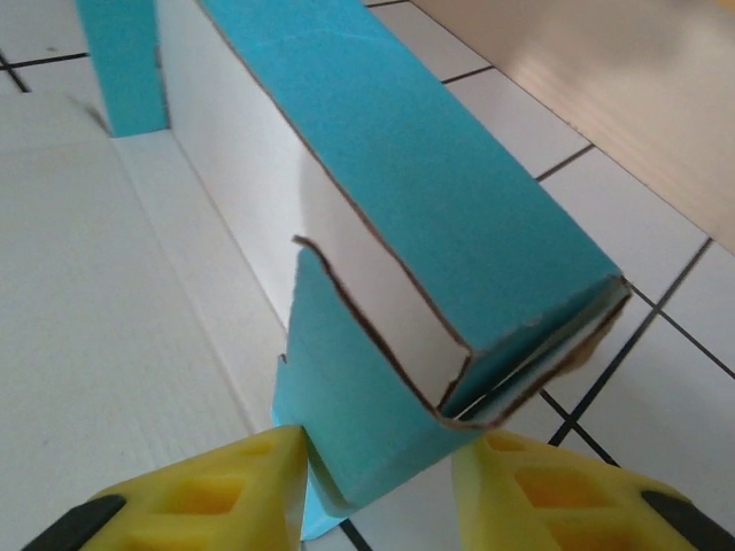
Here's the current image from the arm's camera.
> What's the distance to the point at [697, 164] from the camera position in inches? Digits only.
11.3
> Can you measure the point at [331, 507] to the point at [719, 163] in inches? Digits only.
12.3
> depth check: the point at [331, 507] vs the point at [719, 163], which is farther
point at [719, 163]
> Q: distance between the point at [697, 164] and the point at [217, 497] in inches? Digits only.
13.2
